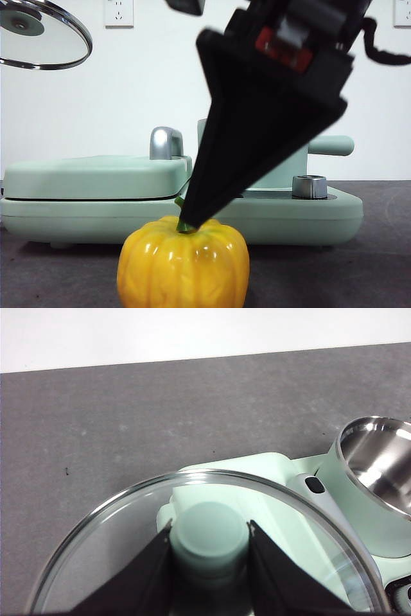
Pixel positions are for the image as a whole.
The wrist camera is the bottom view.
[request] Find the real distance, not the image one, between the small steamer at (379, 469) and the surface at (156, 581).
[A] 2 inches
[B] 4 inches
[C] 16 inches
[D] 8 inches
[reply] C
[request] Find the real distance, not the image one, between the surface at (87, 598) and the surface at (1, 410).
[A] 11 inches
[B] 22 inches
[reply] B
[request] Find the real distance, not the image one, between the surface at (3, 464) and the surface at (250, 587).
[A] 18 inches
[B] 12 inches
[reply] A
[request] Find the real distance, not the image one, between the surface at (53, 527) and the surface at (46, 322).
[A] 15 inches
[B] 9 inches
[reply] A
